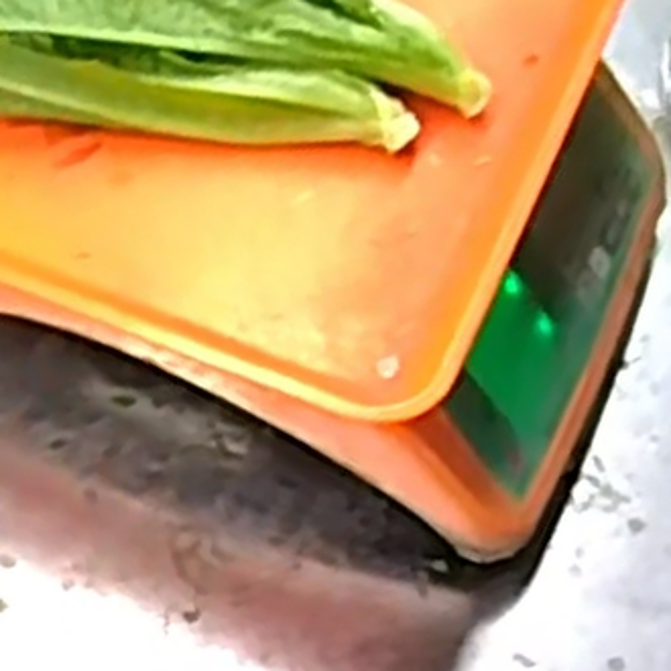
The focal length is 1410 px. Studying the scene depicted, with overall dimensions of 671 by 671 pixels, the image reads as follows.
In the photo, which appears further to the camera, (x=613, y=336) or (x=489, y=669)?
(x=613, y=336)

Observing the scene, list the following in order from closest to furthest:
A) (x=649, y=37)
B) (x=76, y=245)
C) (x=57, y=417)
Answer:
(x=76, y=245)
(x=57, y=417)
(x=649, y=37)

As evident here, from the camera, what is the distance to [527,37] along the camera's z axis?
0.588 metres

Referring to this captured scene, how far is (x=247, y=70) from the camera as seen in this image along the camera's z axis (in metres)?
0.531

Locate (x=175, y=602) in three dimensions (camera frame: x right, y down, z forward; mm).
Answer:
(-64, 107, 554)

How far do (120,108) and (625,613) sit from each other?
281mm

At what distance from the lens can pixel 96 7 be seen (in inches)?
20.74

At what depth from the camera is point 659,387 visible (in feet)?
2.083

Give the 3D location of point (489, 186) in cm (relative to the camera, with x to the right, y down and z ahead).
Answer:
(5.7, -5.6, 53.9)

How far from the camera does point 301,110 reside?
53.7cm

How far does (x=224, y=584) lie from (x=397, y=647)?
0.240 feet

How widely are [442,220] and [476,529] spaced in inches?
4.74

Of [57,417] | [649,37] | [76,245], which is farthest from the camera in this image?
[649,37]

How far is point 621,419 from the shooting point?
0.620 metres

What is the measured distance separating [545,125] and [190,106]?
139mm

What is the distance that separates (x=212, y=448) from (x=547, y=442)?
0.457 ft

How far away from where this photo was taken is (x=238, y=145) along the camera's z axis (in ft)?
1.791

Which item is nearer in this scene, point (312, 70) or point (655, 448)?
point (312, 70)

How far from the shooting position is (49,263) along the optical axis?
1.658 feet

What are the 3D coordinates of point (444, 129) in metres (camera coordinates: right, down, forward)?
(0.042, -0.080, 0.558)

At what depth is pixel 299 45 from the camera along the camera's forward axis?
530 mm

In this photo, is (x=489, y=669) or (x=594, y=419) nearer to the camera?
(x=489, y=669)

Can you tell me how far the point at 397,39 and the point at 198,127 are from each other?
0.269 ft
